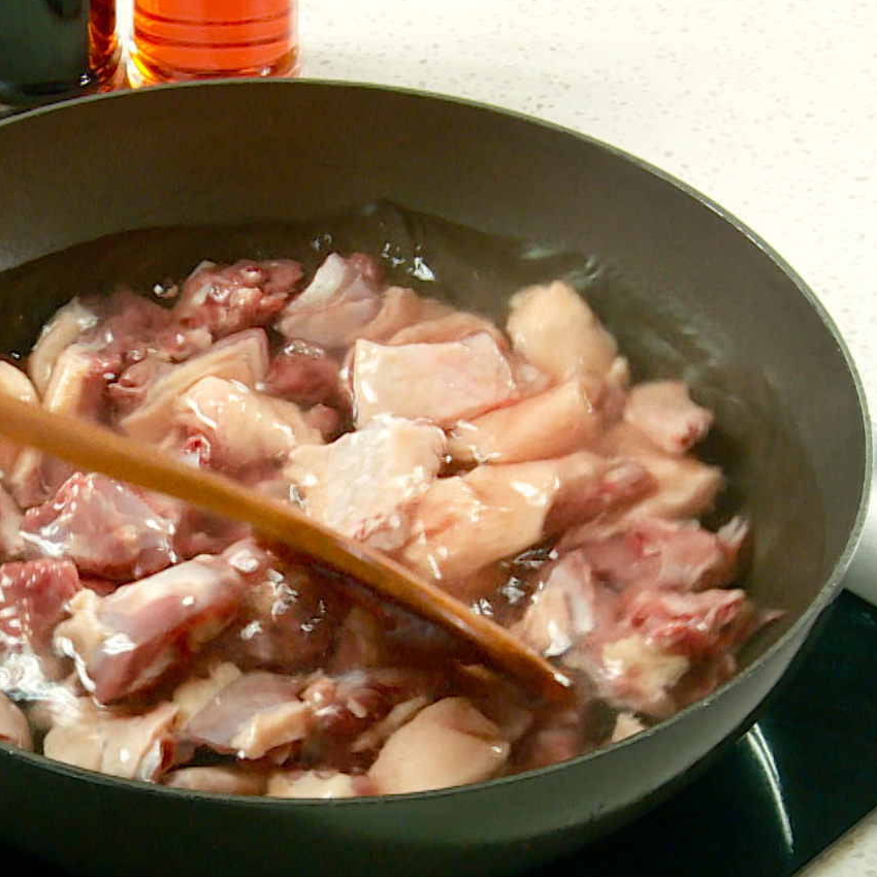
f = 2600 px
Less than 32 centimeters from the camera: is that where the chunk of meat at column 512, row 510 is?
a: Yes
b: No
b
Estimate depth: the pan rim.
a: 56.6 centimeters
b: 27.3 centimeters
a
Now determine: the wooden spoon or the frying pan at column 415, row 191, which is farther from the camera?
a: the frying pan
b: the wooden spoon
a
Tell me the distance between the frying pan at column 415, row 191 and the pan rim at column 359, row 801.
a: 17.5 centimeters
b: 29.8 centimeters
b
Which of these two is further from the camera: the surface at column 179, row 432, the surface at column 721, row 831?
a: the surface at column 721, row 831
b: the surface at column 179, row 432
b
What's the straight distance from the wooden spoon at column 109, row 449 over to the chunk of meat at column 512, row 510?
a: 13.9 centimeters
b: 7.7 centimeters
a
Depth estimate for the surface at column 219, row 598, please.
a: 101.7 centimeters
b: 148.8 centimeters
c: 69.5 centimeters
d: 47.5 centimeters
c
